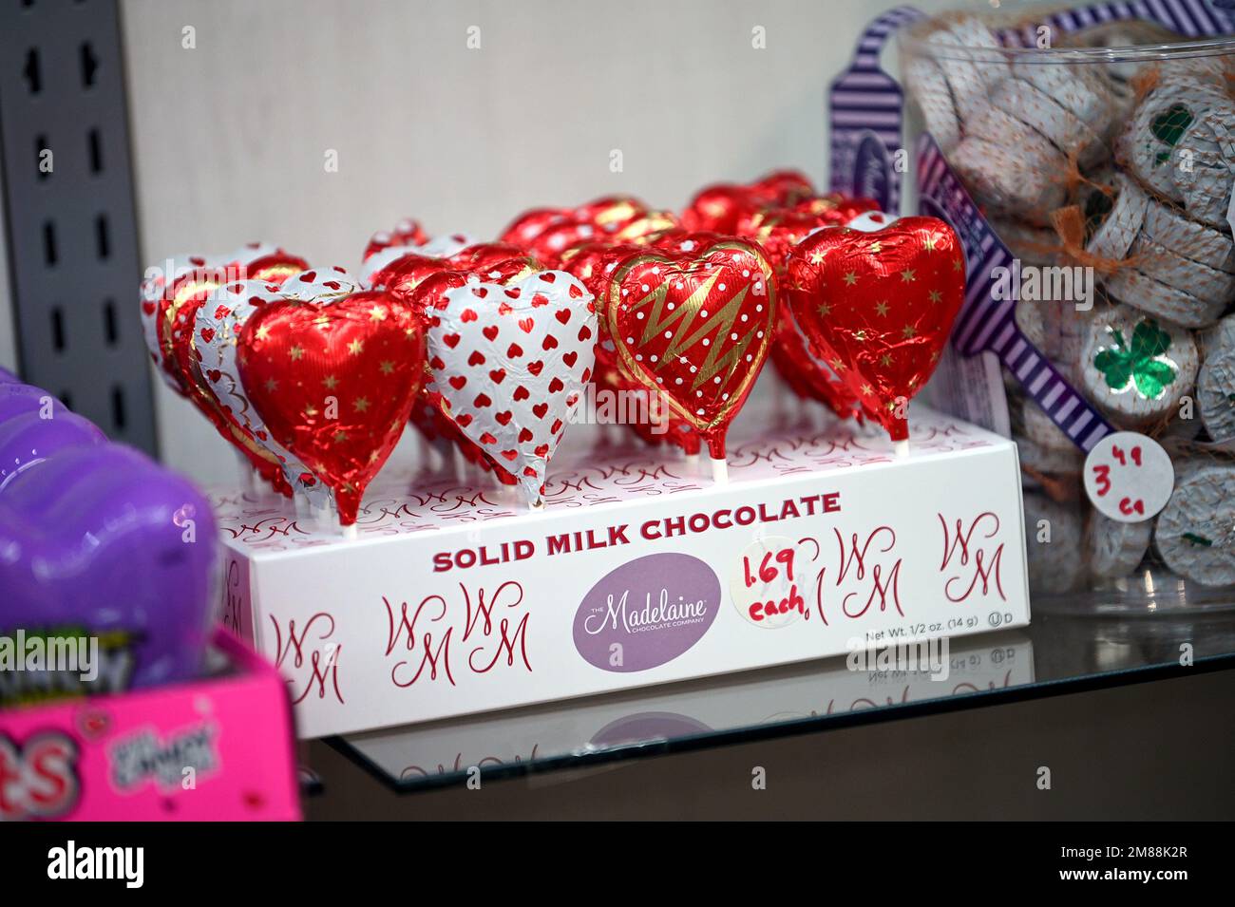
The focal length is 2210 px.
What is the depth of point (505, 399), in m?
0.50
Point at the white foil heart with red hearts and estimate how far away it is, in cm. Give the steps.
Pixel: (514, 367)
Edges: (517, 283), (529, 502)
Span in pixels = √((529 - 517)² + (502 - 283)²) = 219 px
Actual span ≈ 5.0 cm
Distance from the camera = focal length × actual span / span in pixels = 2210 × 5.0 / 219 = 50.5 cm
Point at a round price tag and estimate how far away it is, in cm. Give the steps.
Pixel: (1129, 477)
Edges: (1099, 441), (1157, 512)
Span in pixels = √((1157 - 1099)² + (512 - 441)²) = 92 px
Actual span ≈ 2.3 cm
Distance from the camera = focal length × actual span / span in pixels = 2210 × 2.3 / 92 = 55.2 cm
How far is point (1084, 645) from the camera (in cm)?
54.0
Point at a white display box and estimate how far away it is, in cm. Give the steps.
Pixel: (626, 568)
Edges: (225, 617), (1021, 519)
Span in pixels = √((1021 - 225)² + (617 - 519)²) = 802 px
Actual span ≈ 18.8 cm
Distance from the camera = focal length × actual span / span in pixels = 2210 × 18.8 / 802 = 51.8 cm
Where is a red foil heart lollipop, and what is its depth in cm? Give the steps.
Pixel: (880, 306)
Edges: (867, 215), (894, 440)
Span in pixels = √((894 - 867)² + (440 - 215)²) = 227 px
Actual span ≈ 5.4 cm
Distance from the camera = focal length × actual span / span in pixels = 2210 × 5.4 / 227 = 52.6 cm
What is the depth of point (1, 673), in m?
0.42
